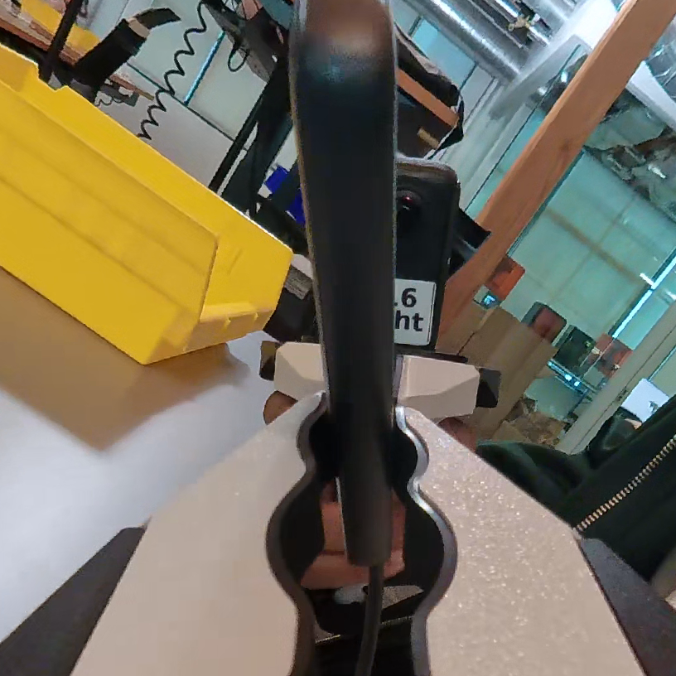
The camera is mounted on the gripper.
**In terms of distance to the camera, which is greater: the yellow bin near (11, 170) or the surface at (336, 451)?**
yellow bin near (11, 170)

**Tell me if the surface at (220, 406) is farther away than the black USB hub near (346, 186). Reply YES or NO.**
YES

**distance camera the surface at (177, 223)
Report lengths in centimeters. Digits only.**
43.4

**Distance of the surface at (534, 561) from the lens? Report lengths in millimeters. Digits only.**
84

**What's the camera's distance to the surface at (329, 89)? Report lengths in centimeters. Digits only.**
8.4

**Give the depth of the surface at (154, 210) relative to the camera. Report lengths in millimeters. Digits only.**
436

